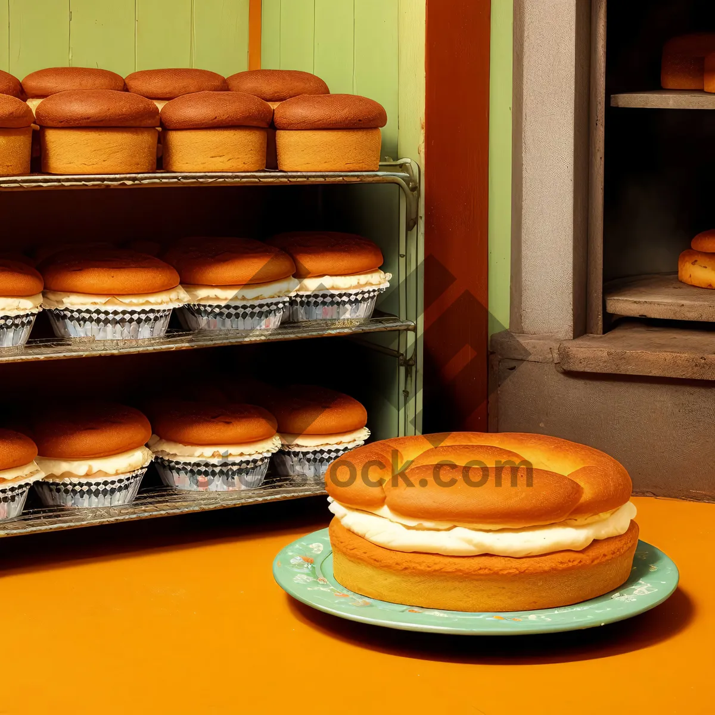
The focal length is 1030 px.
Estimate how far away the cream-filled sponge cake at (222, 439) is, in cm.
227.5
